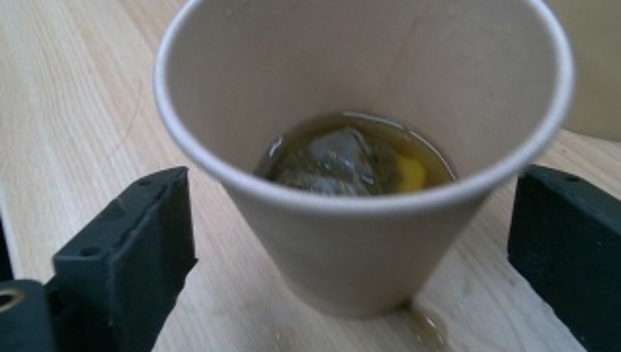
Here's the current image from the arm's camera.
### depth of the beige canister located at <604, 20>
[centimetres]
12.6 centimetres

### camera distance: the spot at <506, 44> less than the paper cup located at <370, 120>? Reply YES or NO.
YES

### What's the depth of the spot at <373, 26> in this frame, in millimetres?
96 millimetres

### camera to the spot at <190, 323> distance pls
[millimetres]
131 millimetres

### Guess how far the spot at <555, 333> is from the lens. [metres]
0.123 metres

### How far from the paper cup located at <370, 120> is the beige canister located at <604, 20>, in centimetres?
7.9 centimetres

